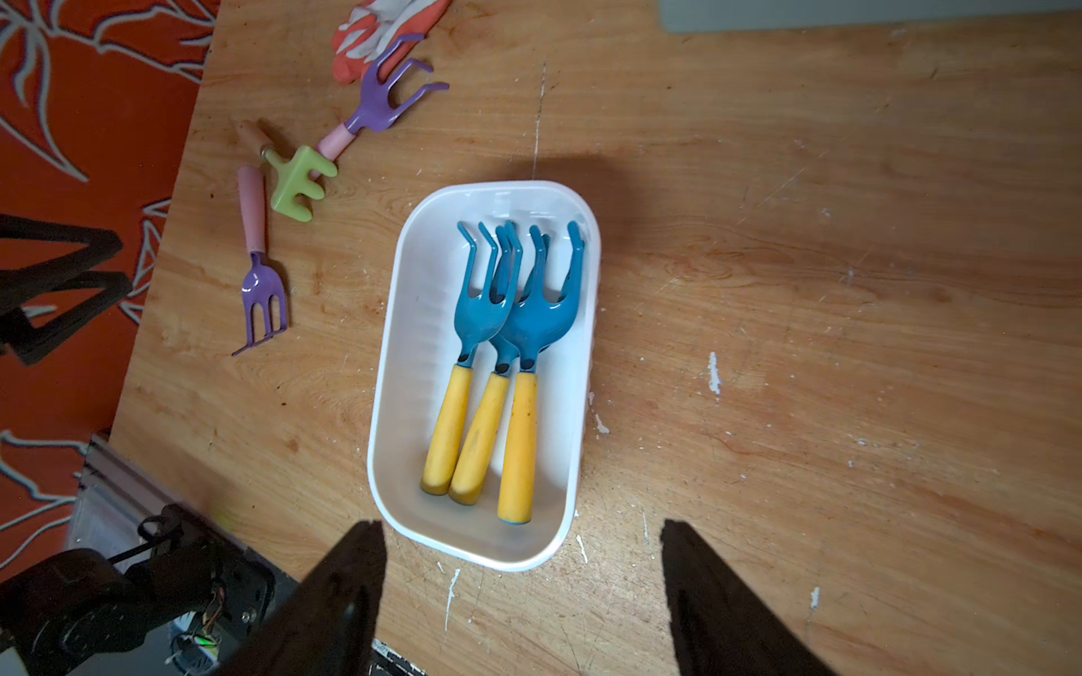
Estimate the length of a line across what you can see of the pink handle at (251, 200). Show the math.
True size ≈ 10.1 cm
Edges: (249, 166), (256, 251)
Apparent size = √((256 − 249)² + (251 − 166)²) = 85 px
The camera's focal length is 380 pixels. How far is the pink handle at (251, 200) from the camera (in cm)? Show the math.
Depth = focal length × true size ÷ apparent size = 380 × 10.1 ÷ 85 = 45.2 cm
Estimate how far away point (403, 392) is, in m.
0.314
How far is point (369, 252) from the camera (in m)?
0.403
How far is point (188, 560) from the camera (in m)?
0.401
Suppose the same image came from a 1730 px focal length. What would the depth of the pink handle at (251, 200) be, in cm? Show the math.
Depth = focal length × true size ÷ apparent size = 1730 × 10.1 ÷ 85 = 205.6 cm
